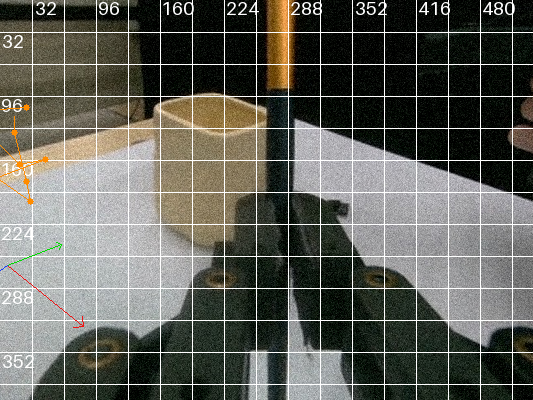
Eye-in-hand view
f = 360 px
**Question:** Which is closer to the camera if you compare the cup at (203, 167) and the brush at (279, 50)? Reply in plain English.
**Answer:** The closer one is the brush.

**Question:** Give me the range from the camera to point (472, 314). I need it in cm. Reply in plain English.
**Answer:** Somewhere near 30.2 cm.

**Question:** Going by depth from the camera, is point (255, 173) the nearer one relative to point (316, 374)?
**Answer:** no

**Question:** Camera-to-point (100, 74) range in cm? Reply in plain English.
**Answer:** I'd estimate 153.7 cm.

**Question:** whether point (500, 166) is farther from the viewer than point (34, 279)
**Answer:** yes

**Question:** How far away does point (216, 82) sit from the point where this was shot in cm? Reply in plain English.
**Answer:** 124.7 cm from the camera.

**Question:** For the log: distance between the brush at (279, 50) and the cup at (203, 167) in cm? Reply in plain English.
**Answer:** roughly 19.3 cm

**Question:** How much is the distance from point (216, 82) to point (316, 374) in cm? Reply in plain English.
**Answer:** Best guess: 115.9 cm.

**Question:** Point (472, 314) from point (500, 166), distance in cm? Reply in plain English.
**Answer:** It comes to 60.1 cm.

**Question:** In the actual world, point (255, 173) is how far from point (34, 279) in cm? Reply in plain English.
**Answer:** That's roughly 18.7 cm.

